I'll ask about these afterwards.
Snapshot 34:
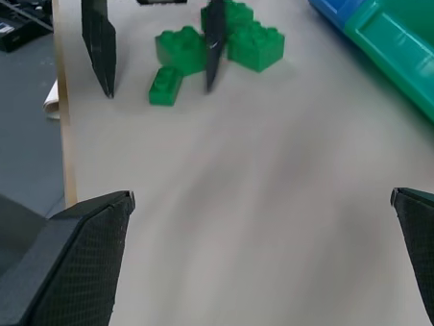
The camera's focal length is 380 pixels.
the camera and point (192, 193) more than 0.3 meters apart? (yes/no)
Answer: no
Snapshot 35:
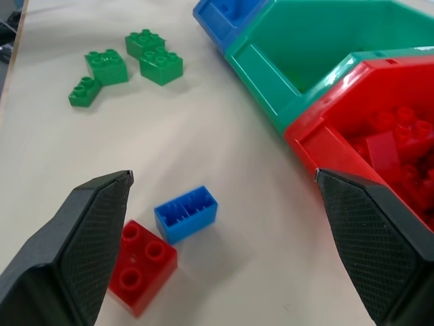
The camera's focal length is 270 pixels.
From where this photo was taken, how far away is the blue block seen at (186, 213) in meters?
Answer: 0.146
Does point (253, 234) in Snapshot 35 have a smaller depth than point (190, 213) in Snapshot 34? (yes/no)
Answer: yes
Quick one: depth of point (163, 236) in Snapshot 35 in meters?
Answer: 0.152
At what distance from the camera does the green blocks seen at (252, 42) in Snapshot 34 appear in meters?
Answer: 0.271
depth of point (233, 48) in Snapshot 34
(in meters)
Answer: 0.279
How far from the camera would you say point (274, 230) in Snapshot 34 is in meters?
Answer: 0.178
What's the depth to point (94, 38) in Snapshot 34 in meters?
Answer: 0.248
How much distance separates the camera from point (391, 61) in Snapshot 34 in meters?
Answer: 0.226
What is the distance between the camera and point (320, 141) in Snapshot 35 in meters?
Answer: 0.167
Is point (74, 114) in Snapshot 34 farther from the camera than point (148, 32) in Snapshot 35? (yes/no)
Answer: no
